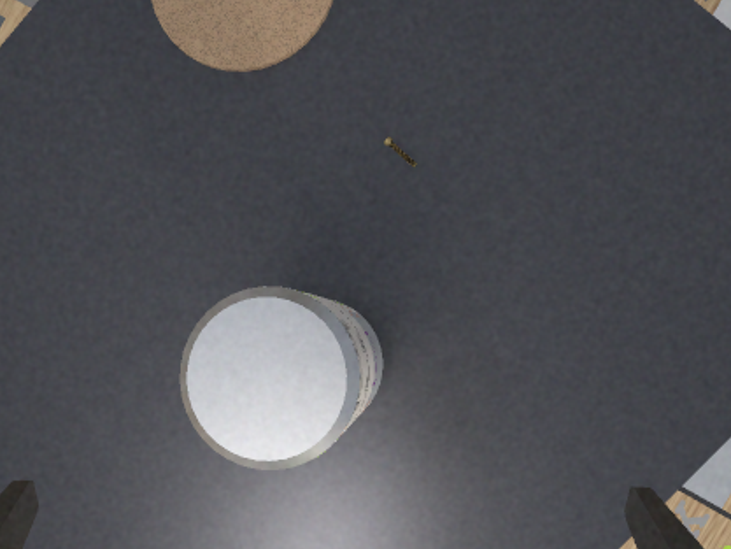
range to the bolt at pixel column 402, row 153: 38.5 cm.
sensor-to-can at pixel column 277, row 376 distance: 26.3 cm.
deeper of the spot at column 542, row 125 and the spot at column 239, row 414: The spot at column 542, row 125.
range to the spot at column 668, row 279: 37.2 cm.
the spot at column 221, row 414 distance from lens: 26.4 cm.
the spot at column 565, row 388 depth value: 37.3 cm.
